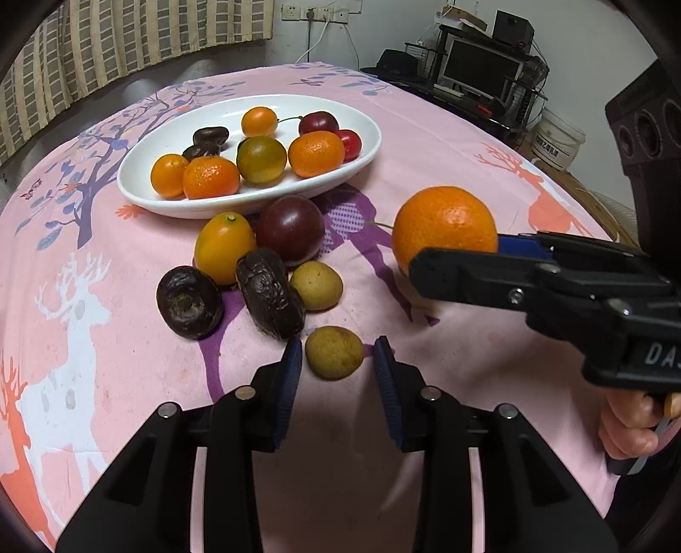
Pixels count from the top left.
Which is the far one, the white oval plate located at (141, 187) or the surface at (438, 372)?
Answer: white oval plate located at (141, 187)
Which is closer: the dark plum located at (290, 228), the small yellow-green fruit located at (334, 352)?
Answer: small yellow-green fruit
I want to know how far the yellow kumquat located at (224, 247) is from the camera. Report lengths in centimeters. Digits only.
Answer: 12.2
Seen from the camera, which is farther off, the surface at (443, 187) or the surface at (363, 205)?
Answer: surface at (363, 205)
please estimate depth for the surface at (355, 165)
Report lengths in centimeters. Digits only.
Answer: 16.6
What's the depth of the surface at (436, 126) in this frame? Report lengths in centimeters. Digits only.
Answer: 31.5
